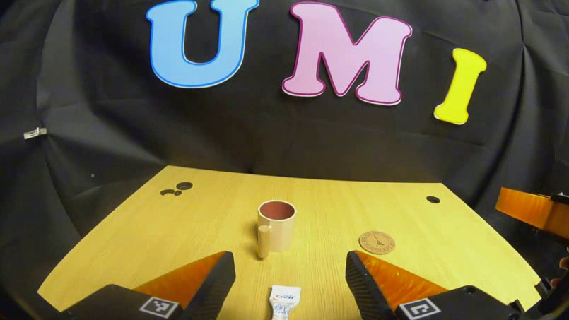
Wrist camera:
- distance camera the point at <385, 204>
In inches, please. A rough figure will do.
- Looks like 26 inches.
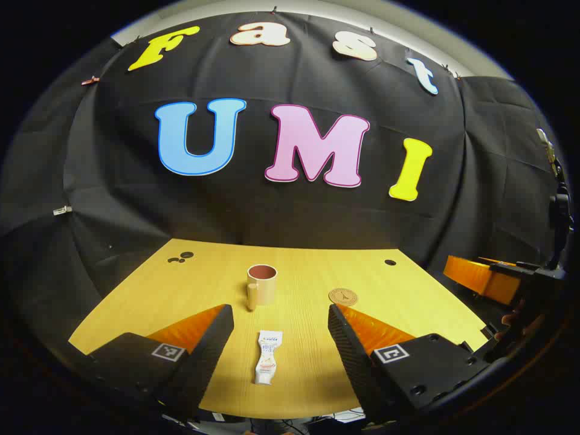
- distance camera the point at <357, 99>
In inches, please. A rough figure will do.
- Looks like 21 inches.
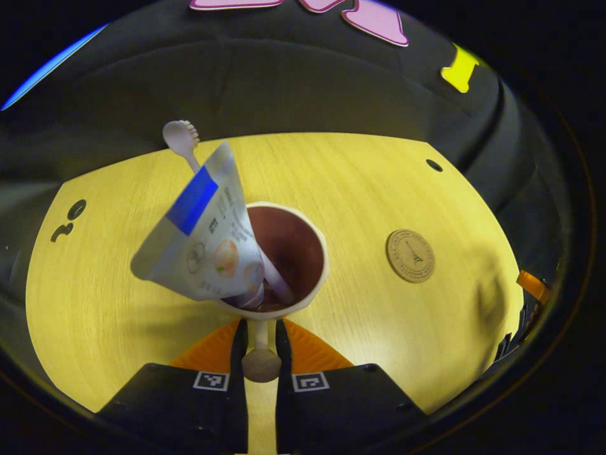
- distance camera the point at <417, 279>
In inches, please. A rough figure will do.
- Looks like 10 inches.
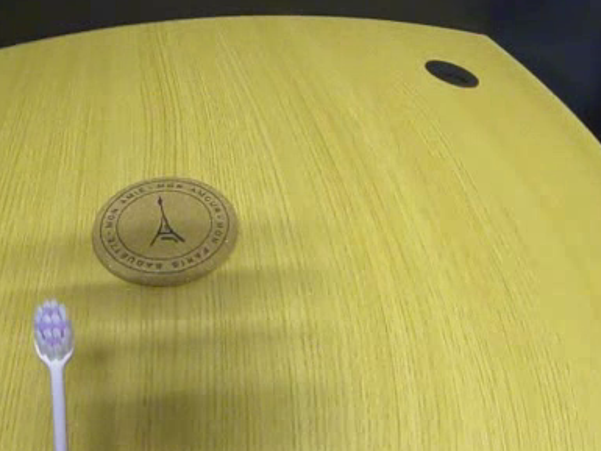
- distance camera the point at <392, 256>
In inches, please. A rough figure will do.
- Looks like 13 inches.
